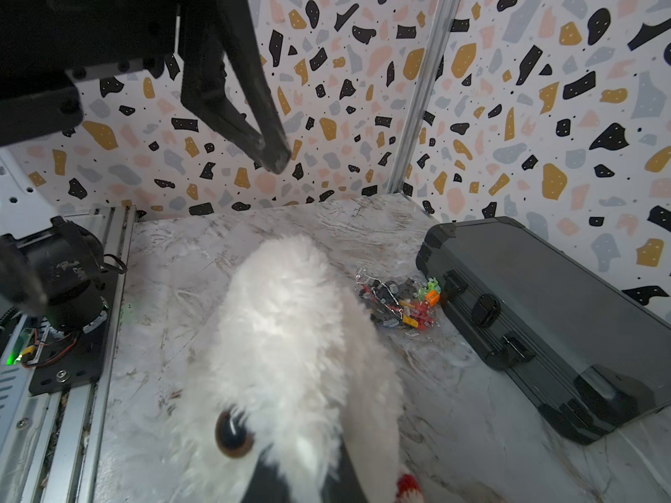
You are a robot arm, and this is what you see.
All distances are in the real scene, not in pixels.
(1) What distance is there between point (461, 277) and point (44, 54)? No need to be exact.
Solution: They're about 52 centimetres apart.
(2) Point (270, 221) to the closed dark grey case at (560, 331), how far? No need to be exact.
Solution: Somewhere around 53 centimetres.
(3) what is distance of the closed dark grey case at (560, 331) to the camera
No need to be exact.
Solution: Approximately 39 centimetres.
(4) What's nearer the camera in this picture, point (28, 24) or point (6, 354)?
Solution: Point (28, 24) is closer.
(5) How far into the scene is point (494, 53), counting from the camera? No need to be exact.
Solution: About 62 centimetres from the camera.
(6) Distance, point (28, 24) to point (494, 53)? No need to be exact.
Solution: Estimated: 75 centimetres.
